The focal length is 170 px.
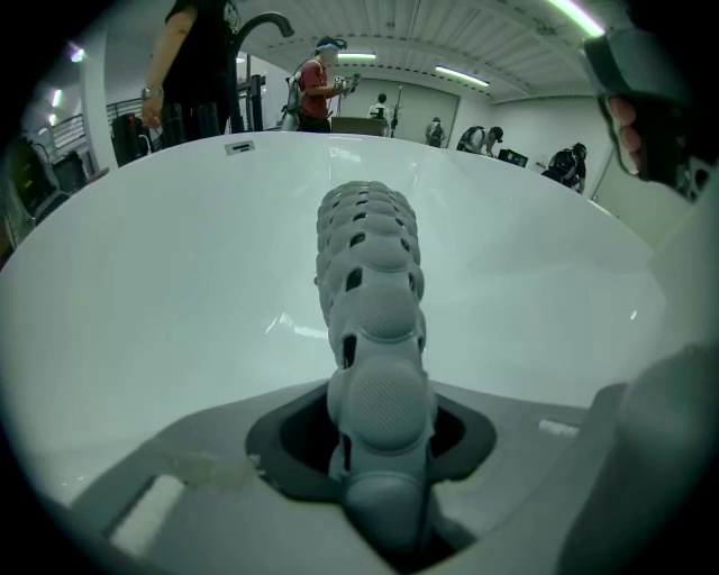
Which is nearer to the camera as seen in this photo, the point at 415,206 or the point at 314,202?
the point at 314,202

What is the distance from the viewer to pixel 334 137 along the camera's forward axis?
2.399 ft

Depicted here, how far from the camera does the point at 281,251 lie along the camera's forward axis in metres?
0.520

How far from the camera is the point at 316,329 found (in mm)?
468

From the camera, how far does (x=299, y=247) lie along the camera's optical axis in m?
0.623

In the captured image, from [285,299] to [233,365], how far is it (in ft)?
0.813

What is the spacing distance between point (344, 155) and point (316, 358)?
99.1 centimetres

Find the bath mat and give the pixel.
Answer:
(371, 282)

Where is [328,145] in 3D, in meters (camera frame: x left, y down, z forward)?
(0.190, -0.791, 0.746)

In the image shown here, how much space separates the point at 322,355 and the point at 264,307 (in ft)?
0.728

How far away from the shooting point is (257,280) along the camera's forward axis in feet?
1.395

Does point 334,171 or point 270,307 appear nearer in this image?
point 270,307

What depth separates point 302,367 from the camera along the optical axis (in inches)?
15.55

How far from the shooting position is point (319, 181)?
743 mm

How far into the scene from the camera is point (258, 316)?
0.430 meters

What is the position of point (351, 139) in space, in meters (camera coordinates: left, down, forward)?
(0.068, -0.820, 0.739)

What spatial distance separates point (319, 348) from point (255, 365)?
0.569 feet

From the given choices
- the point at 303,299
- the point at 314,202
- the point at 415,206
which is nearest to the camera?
the point at 303,299
